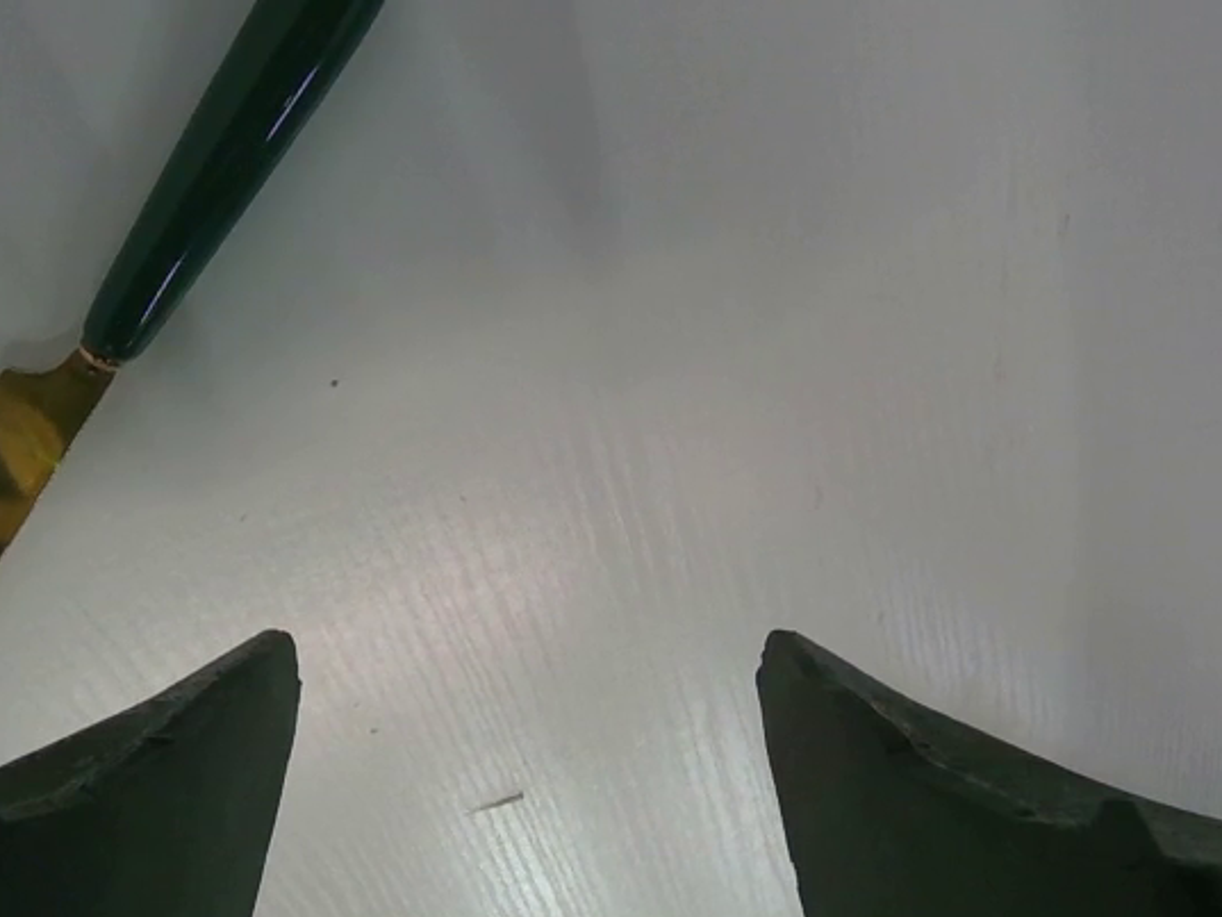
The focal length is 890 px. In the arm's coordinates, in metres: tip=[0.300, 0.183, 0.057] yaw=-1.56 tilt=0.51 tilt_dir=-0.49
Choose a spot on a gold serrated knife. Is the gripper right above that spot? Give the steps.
Gold serrated knife: at (294, 46)
Where the gripper would land: (469, 531)
Offset right in the picture ≈ -0.027 m
Offset up in the picture ≈ 0.090 m
Picture right, in the arm's axes = (cos(yaw), sin(yaw)) = (cos(-1.56), sin(-1.56)) = (0.011, -1.000)
Picture up, in the arm's axes = (-sin(yaw), cos(yaw)) = (1.000, 0.011)
Move = offset right × picture right + offset up × picture up = -0.027 × (0.011, -1.000) + 0.090 × (1.000, 0.011) = (0.090, 0.028) m
Target = tip + move = (0.300, 0.183) + (0.090, 0.028) = (0.390, 0.211) m
Length of the move = √(0.090² + 0.028²) = 0.094 m
Lined up (within 0.02 m)? 0.094 ≥ 0.02, so no
